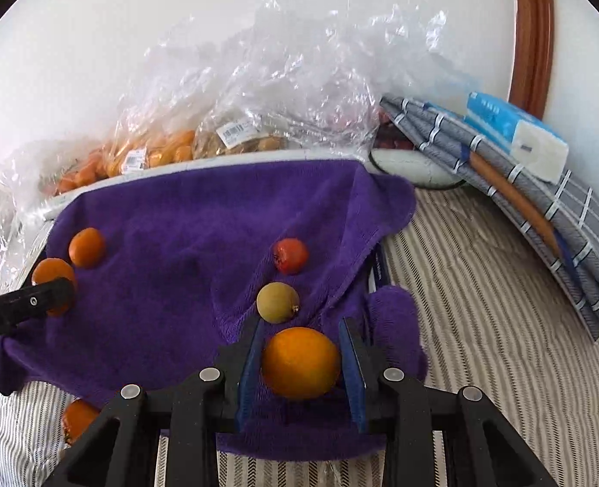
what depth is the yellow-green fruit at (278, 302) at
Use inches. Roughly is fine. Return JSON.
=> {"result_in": 6}
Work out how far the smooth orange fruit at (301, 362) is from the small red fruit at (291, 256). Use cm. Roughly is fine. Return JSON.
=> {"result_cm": 8}
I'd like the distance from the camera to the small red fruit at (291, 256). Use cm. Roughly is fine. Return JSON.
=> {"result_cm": 17}
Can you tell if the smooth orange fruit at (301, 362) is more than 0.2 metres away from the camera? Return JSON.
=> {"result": false}
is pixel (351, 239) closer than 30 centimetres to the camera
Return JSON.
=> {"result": true}
